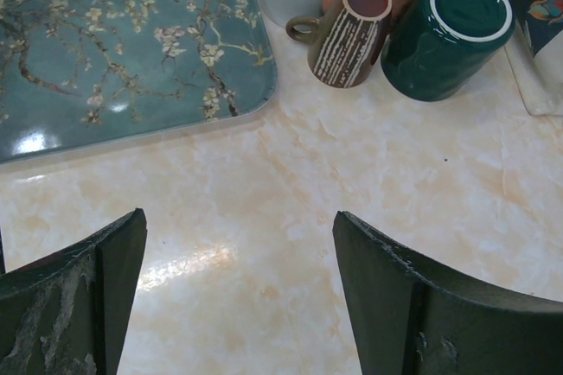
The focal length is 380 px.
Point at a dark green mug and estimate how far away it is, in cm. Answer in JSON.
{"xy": [450, 34], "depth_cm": 29.9}
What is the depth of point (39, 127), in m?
0.344
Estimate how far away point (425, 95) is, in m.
0.367
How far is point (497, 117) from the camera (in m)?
0.374
